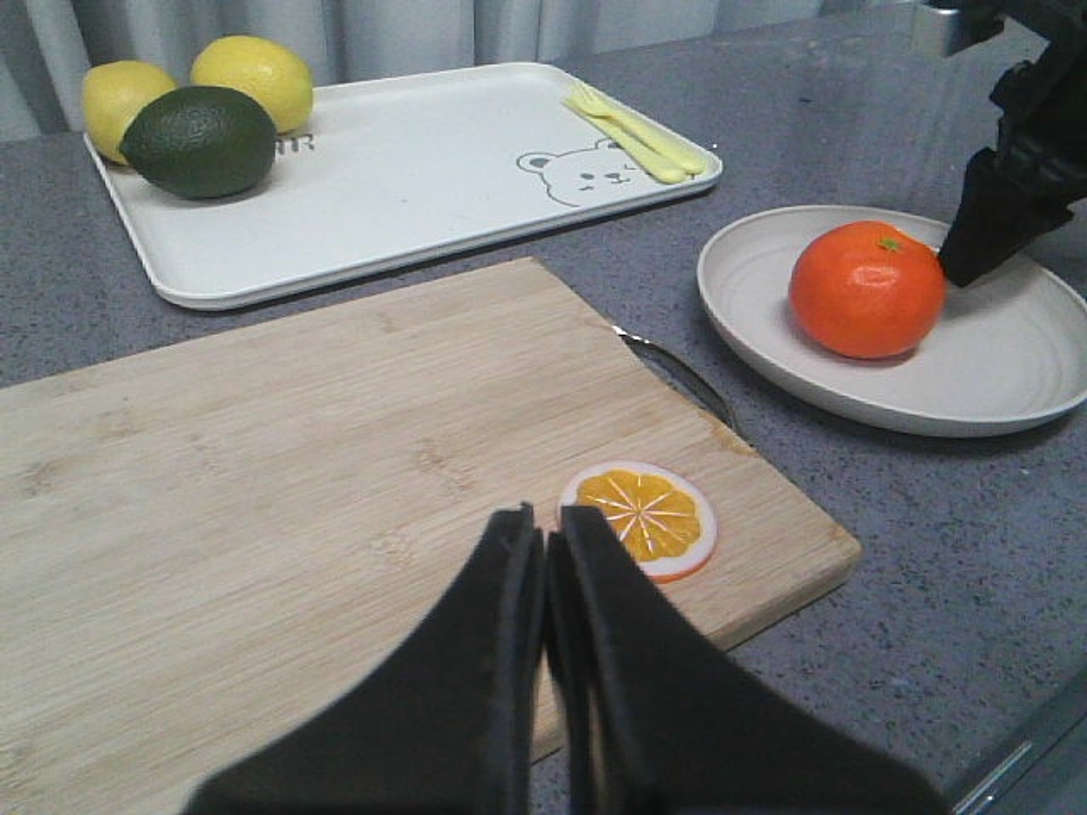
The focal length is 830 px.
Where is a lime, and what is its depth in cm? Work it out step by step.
Position in the image: (201, 143)
Edges: (197, 87), (197, 197)
Span in the image = 197 - 87 = 110 px
Real span: about 6.3 cm
Depth = focal length * real span / span in the image = 830 * 6.3 / 110 = 47.5 cm
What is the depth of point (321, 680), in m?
0.253
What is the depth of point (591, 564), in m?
0.103
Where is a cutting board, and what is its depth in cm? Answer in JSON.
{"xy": [240, 510], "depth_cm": 30.5}
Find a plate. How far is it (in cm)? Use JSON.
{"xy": [997, 369], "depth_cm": 42.9}
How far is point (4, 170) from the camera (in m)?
0.543
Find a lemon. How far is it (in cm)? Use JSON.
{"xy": [255, 67], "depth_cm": 56.0}
